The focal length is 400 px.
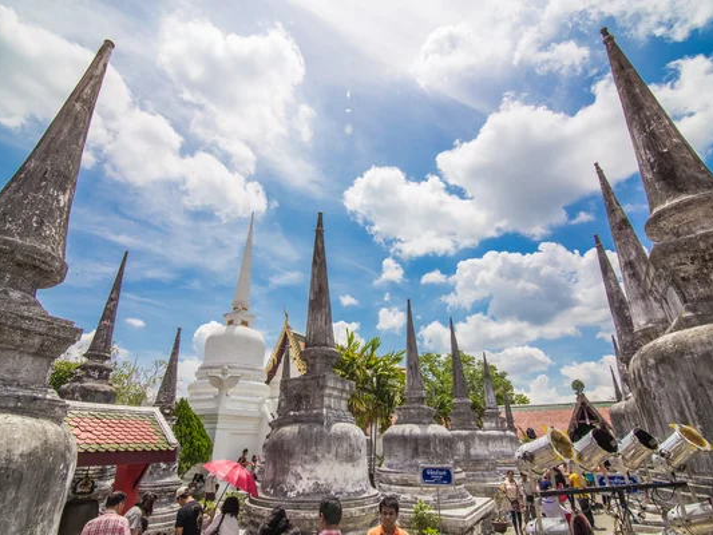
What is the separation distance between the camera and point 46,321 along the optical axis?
112 inches

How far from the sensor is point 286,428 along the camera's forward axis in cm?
728

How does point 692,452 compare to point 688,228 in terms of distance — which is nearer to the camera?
point 692,452

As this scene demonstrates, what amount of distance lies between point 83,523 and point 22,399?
422cm

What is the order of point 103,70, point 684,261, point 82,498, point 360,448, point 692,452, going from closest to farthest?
point 692,452
point 684,261
point 103,70
point 82,498
point 360,448

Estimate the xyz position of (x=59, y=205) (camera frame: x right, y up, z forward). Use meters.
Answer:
(-2.56, 0.53, 3.35)

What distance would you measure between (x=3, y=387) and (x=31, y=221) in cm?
132

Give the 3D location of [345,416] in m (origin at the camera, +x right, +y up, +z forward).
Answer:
(-0.22, -2.93, 7.75)

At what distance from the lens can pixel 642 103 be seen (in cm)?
434

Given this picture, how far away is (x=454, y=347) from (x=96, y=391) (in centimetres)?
1348

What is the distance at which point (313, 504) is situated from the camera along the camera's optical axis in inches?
258

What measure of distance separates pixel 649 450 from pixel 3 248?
5217 mm

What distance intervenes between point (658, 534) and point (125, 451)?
23.8 feet

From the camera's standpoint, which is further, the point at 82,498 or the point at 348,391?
the point at 348,391

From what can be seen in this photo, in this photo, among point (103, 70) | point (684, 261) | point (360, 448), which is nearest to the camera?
point (684, 261)

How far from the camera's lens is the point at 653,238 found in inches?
155

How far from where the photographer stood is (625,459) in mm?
3453

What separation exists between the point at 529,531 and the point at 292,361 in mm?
29801

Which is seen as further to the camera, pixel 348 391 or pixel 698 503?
pixel 348 391

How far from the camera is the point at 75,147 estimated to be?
3601 mm

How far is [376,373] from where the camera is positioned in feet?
72.0

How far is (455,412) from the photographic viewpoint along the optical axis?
1834 centimetres

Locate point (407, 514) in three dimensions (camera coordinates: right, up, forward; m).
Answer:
(1.40, -6.85, 10.98)
